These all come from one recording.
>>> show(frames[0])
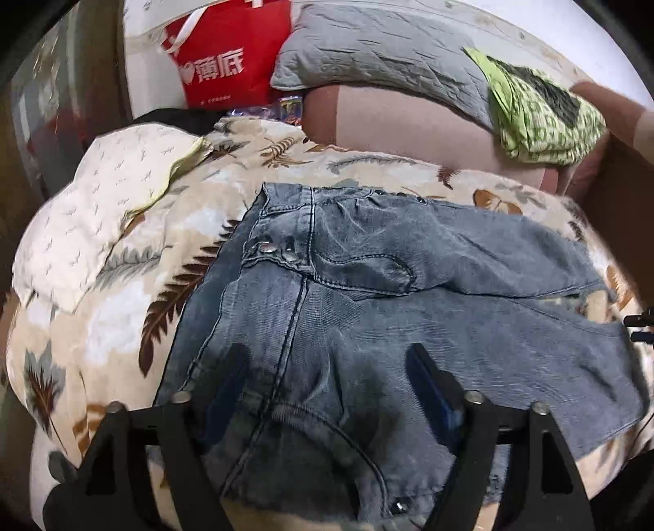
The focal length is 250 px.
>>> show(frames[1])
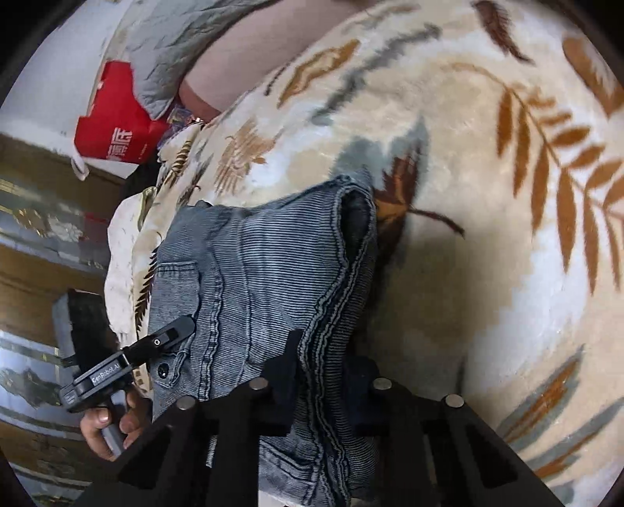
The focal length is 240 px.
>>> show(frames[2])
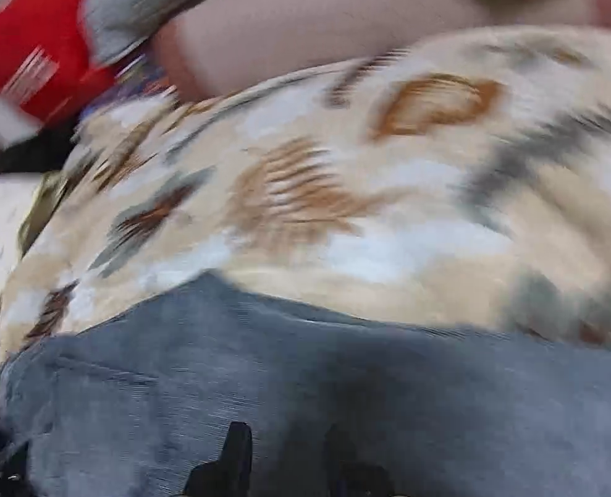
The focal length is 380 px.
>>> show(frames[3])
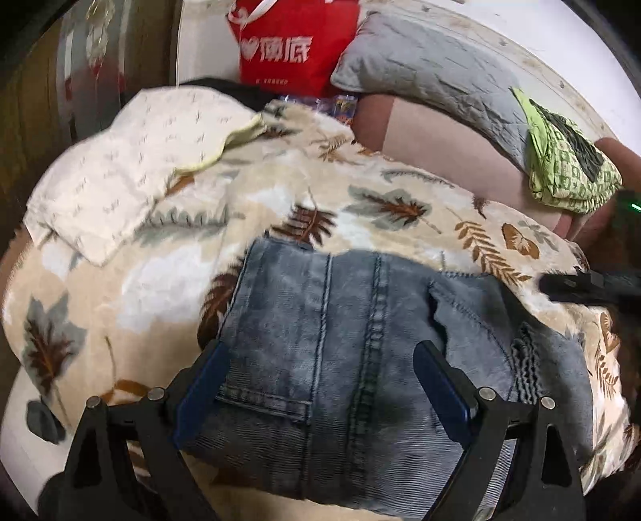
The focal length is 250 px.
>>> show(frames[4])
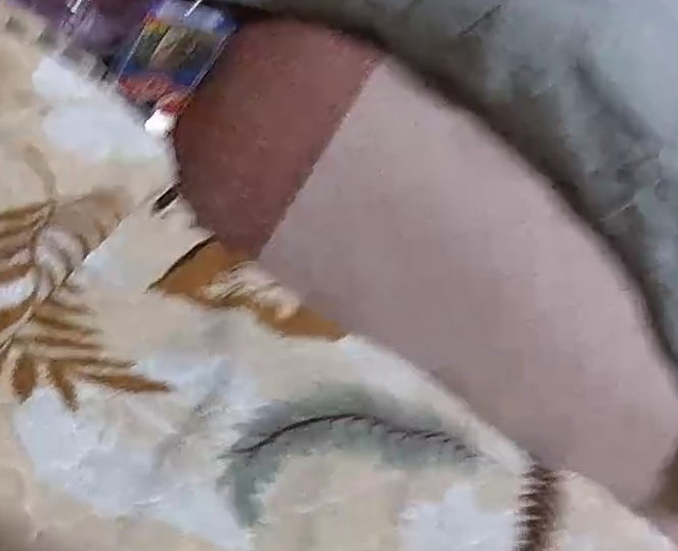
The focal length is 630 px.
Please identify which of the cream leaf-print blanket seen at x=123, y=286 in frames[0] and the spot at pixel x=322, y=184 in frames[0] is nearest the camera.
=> The cream leaf-print blanket seen at x=123, y=286 in frames[0].
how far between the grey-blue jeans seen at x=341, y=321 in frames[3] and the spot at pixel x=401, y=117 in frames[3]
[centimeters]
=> 59.4 cm.
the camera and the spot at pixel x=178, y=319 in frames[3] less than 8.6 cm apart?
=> No.
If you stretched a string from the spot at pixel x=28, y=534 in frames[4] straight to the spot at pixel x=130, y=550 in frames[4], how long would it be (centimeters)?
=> 4.2 cm.
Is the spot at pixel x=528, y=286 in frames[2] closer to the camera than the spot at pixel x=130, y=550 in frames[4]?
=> Yes.
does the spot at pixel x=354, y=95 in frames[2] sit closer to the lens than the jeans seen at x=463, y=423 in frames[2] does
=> No.
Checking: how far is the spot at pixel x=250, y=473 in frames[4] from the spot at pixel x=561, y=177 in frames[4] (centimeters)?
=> 31.9 cm.
